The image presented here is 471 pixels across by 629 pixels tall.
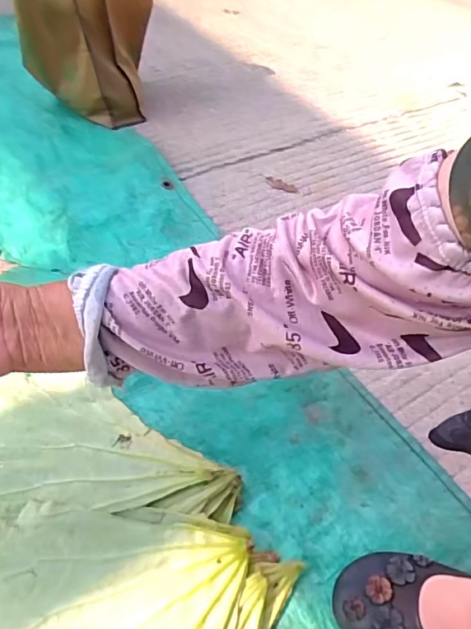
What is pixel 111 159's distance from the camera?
0.963 metres

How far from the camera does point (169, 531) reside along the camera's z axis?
1.550 feet

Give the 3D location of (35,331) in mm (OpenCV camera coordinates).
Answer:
(-131, 11, 325)

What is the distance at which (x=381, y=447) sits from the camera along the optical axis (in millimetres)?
580

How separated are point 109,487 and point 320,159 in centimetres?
82.6

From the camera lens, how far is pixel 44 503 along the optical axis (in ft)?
1.621

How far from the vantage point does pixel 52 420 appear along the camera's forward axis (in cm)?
56.5

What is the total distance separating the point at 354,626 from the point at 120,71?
110.7 cm

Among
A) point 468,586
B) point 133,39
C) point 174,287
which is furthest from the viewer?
point 133,39

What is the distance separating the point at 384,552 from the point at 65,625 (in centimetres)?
30.4

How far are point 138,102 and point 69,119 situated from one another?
159mm

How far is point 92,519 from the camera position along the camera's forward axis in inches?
18.91

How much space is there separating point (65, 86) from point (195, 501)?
940mm

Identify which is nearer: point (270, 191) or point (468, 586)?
point (468, 586)

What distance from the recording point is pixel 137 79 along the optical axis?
1128 millimetres

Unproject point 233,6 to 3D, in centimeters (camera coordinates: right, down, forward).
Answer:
(-0.6, -110.9, 174.1)

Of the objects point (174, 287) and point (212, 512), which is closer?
point (174, 287)

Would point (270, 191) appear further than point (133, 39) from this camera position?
No

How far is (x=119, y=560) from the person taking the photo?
0.455 metres

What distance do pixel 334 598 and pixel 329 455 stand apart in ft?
0.509

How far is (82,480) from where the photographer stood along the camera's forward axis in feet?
1.695

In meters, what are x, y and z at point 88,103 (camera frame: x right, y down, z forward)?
(-0.322, -0.464, 1.076)

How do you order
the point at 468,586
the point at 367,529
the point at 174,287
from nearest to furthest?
the point at 174,287 < the point at 468,586 < the point at 367,529
